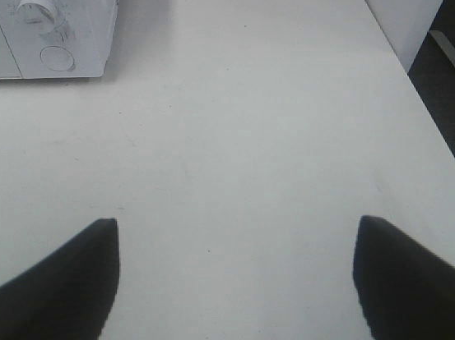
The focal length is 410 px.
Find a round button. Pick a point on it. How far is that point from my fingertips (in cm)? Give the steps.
Where the fingertips would meet: pixel (238, 246), depth ≈ 12.0 cm
Round button: pixel (58, 57), depth ≈ 47.3 cm
Forward = object depth - fingertip depth = 47.3 - 12.0 = 35.3 cm
Right of the fingertips ≈ -20.5 cm
Down from the fingertips ≈ -12.6 cm
Straight-line distance = √(forward² + right² + down²) = √(35.3² + (-20.5)² + (-12.6)²) = 42.7 cm
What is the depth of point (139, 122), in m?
0.478
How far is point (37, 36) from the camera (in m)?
0.451
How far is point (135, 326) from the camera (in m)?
0.333
